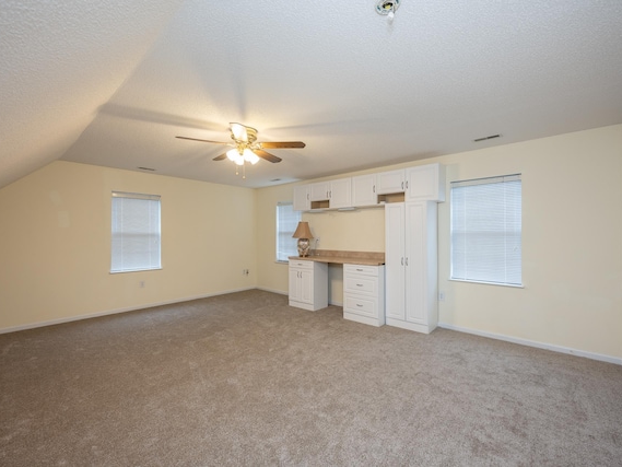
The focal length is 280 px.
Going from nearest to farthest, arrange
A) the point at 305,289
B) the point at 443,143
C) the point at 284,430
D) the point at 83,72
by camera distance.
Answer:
the point at 83,72, the point at 284,430, the point at 443,143, the point at 305,289

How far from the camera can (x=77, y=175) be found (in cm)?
435

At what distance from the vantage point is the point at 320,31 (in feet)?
5.14

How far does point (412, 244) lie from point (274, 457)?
3.10 meters

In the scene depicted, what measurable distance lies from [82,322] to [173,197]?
2563 millimetres

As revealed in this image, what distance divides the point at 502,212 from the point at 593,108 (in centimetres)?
139

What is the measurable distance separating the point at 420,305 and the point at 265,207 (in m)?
4.24

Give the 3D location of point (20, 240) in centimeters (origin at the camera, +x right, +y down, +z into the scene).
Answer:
(-419, 9, 389)

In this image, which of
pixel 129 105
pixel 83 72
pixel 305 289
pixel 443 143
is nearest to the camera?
pixel 83 72

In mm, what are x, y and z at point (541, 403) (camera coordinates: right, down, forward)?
(1866, 1375, 2328)

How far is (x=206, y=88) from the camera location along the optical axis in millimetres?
2124

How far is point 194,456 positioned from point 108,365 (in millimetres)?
1817

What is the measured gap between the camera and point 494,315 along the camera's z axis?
374cm

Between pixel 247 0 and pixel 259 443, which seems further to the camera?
pixel 259 443

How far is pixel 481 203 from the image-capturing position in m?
3.88

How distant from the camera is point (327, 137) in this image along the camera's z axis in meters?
3.28

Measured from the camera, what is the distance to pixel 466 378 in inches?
106

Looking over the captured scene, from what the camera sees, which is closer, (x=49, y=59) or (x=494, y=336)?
(x=49, y=59)

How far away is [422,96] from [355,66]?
0.77 meters

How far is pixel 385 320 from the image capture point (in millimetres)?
4315

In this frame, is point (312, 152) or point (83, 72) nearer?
point (83, 72)

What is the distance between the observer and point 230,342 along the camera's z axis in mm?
3512

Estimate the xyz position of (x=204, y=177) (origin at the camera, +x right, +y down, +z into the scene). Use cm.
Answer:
(-214, -112, 555)
